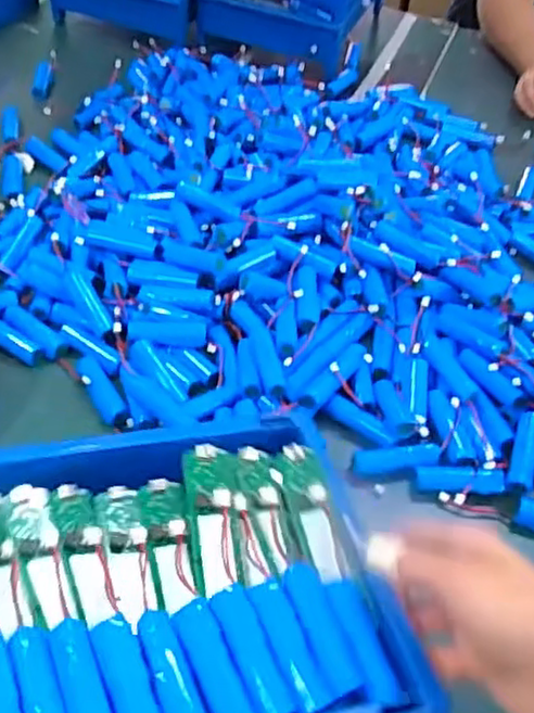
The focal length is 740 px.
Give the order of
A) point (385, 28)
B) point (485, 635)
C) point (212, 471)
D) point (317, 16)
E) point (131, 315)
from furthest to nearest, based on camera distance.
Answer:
point (385, 28), point (317, 16), point (131, 315), point (212, 471), point (485, 635)

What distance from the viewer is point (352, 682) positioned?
1.200 ft

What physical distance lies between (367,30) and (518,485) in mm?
854

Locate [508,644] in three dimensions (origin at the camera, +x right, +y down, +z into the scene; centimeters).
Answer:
(11.0, 13.2, 34.3)

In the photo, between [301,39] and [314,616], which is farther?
[301,39]

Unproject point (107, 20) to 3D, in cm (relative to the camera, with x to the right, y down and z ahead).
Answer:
(-22.4, -47.3, 103.1)

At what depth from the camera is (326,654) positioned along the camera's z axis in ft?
1.225

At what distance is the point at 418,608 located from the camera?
1.362 feet

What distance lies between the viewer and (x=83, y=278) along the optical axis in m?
0.660

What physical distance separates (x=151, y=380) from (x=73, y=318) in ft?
0.345

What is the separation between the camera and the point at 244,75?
904 mm

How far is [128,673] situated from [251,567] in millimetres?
86

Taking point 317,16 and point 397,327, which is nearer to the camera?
point 397,327

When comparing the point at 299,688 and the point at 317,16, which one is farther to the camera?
the point at 317,16

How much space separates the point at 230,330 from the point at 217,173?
0.658ft

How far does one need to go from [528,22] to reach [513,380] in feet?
2.295

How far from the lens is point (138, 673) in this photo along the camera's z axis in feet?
1.155

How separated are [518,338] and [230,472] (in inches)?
12.75

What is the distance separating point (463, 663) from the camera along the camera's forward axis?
38.6 centimetres

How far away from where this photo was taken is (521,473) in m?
0.559

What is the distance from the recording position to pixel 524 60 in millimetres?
1058

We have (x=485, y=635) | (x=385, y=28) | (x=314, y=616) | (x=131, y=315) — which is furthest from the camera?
(x=385, y=28)

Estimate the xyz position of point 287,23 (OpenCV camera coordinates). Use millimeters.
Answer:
(26, -443, 984)
